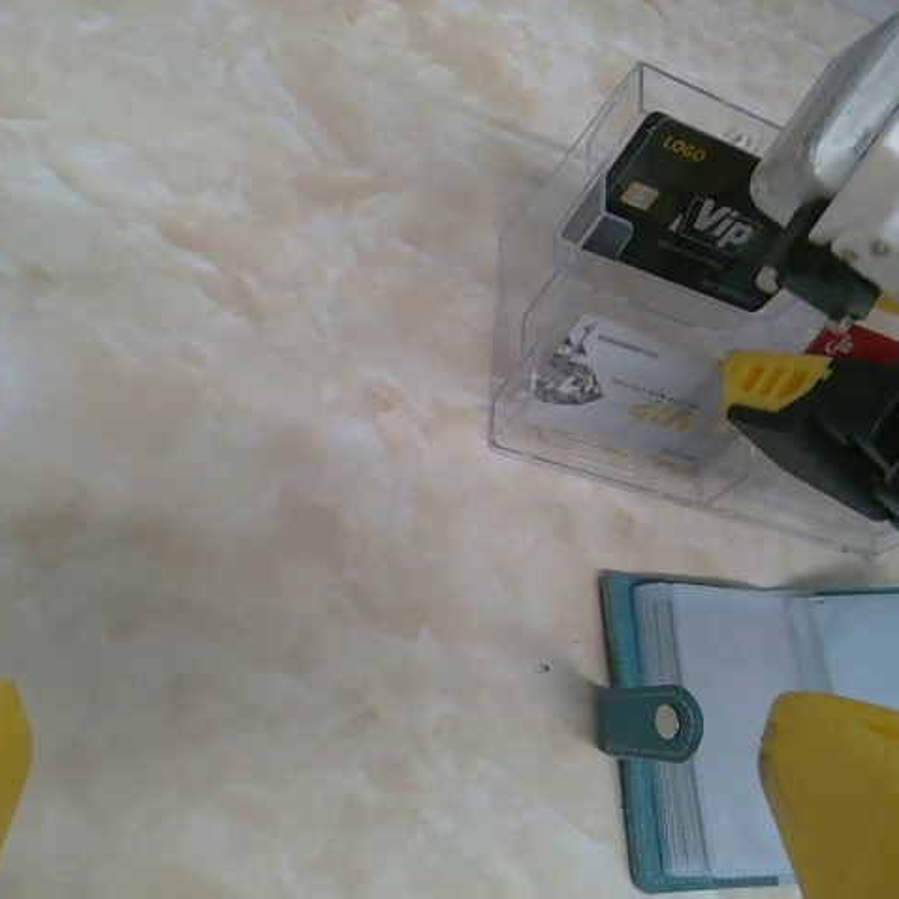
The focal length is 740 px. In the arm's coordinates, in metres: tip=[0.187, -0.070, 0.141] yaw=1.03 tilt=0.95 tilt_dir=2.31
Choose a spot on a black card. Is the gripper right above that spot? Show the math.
Black card: pixel (679, 220)
Spot straight below the gripper: (218, 762)
Gap right in the image ≈ 0.132 m
Gap up in the image ≈ 0.178 m
Image right, in the arm's axes = (cos(yaw), sin(yaw)) = (cos(1.03), sin(1.03)) = (0.515, 0.857)
Image up, in the arm's axes = (-sin(yaw), cos(yaw)) = (-0.857, 0.515)
Move = gap right × image right + gap up × image up = 0.132 × (0.515, 0.857) + 0.178 × (-0.857, 0.515) = (-0.085, 0.205) m
Target = tip + move = (0.187, -0.070) + (-0.085, 0.205) = (0.102, 0.135) m
Distance to move = √((-0.085)² + 0.205²) = 0.222 m
Lined up (within 0.02 m)? 0.222 ≥ 0.02, so no
